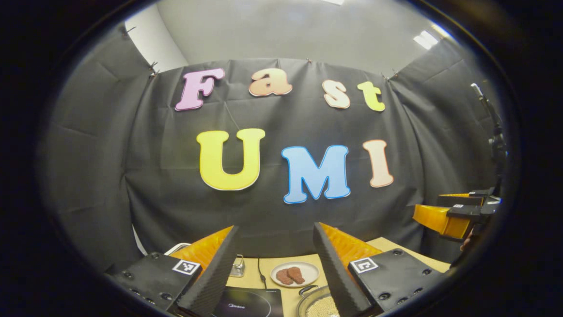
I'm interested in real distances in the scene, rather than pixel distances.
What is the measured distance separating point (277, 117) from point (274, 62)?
18.66 inches

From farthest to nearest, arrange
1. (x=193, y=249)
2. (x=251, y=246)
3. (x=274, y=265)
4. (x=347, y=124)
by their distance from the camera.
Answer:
(x=347, y=124) > (x=251, y=246) > (x=274, y=265) > (x=193, y=249)

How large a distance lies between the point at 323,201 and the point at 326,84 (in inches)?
30.93

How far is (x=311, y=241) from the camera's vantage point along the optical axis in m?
0.729

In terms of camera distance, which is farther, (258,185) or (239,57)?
(239,57)

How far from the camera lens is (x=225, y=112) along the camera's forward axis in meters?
0.743

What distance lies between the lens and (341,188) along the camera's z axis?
29.95 inches

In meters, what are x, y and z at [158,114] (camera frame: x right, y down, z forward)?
(-0.732, -0.304, 0.678)

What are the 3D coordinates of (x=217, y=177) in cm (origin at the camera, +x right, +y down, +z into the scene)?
(-30.6, 10.7, 69.7)

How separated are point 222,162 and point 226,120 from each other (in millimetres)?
244

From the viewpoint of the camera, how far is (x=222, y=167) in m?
0.711

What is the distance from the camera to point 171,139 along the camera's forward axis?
679mm

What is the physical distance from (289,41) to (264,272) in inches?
94.48

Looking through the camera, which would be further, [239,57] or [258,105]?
[239,57]

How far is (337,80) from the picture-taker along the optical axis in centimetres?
86.4

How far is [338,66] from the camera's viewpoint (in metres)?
0.899

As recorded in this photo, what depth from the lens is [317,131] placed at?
0.790 metres

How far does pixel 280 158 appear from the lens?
74.3 centimetres

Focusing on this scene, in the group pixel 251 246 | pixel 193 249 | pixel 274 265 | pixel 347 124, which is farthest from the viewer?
pixel 347 124

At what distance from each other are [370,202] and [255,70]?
3.711ft

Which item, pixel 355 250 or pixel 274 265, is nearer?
pixel 355 250

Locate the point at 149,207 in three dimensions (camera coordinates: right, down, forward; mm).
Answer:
(-756, 323, 613)

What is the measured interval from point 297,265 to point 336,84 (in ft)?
3.891
